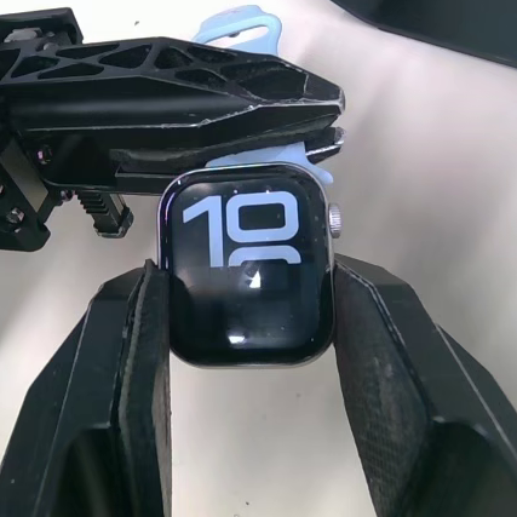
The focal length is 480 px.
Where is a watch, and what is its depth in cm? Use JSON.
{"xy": [248, 265], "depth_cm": 9.0}
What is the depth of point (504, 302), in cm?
11.5
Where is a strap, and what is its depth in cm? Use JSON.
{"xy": [237, 26], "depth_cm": 12.3}
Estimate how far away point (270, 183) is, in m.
0.093
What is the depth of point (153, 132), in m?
0.100
